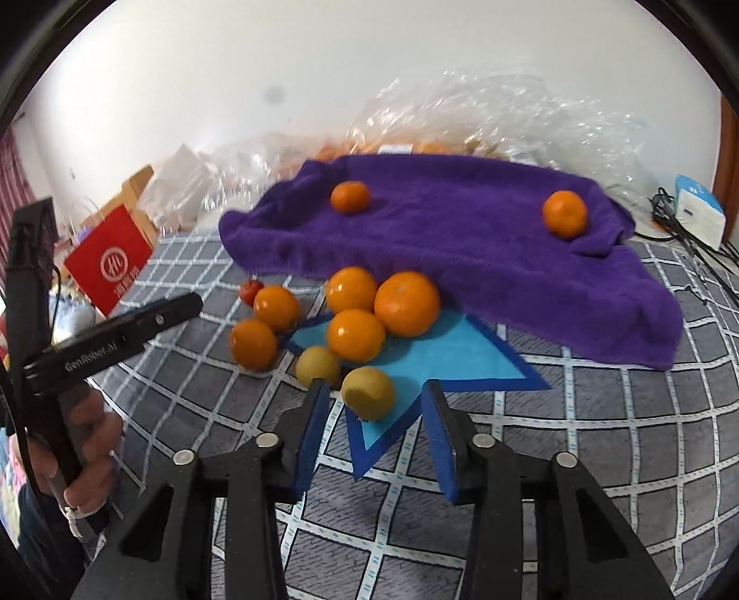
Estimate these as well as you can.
between the point at <416, 478> and the point at <384, 267> which is further from camera
Use a full sentence. Measured from the camera, the farther of the point at <416, 478> and the point at <384, 267> is the point at <384, 267>.
Is it the case that the point at <314, 95> lies farther from the camera than the point at <293, 307>? (Y/N) Y
Which is closer to where the photo was taken from, the point at <351, 122> or the point at <452, 511>? Use a full sentence. Of the point at <351, 122> and the point at <452, 511>, the shallower in depth is the point at <452, 511>.
What distance separates the point at <364, 316> from the camera, in cm? Use a full sentence. In camera coordinates, the point at <364, 316> has a depth of 15.9 centimeters.
